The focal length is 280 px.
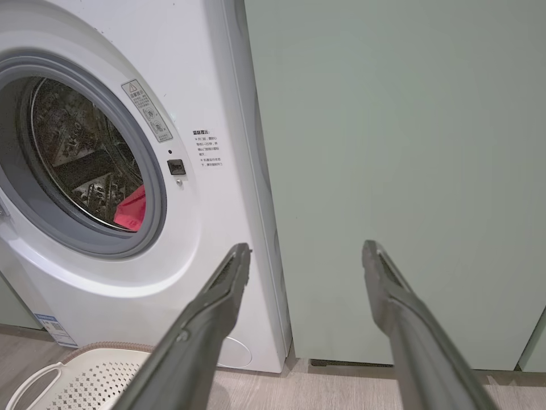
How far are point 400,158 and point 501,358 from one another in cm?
43.1

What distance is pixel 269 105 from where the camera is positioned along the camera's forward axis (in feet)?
1.074

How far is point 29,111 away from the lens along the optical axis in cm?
50.8

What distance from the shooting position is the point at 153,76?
33.7 cm

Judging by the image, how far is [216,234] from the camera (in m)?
0.431

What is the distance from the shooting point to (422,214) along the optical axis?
34.7 centimetres

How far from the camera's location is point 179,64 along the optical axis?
1.059ft

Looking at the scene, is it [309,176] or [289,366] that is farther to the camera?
[289,366]

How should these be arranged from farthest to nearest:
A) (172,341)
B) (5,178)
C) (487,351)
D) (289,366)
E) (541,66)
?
(289,366) → (5,178) → (487,351) → (541,66) → (172,341)

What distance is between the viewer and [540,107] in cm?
26.1

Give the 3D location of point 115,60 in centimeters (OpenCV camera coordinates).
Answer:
(-19.4, -17.8, 35.5)

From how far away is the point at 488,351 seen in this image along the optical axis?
0.433 meters

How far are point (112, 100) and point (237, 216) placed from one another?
225 millimetres

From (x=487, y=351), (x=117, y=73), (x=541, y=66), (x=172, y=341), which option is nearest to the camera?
(x=172, y=341)

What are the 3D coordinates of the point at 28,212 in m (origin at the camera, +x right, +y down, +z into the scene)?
(-0.445, 0.014, 0.536)

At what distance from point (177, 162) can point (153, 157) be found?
3.9cm

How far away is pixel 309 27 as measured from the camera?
0.927 ft

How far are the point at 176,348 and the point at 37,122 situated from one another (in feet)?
2.150

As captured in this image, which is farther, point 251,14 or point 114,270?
point 114,270

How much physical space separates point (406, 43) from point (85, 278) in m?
0.685

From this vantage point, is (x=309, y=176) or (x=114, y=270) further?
(x=114, y=270)

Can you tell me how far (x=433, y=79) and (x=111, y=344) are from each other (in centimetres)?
70.5

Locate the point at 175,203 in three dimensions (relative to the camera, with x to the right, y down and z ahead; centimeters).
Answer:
(-14.9, -0.2, 44.5)
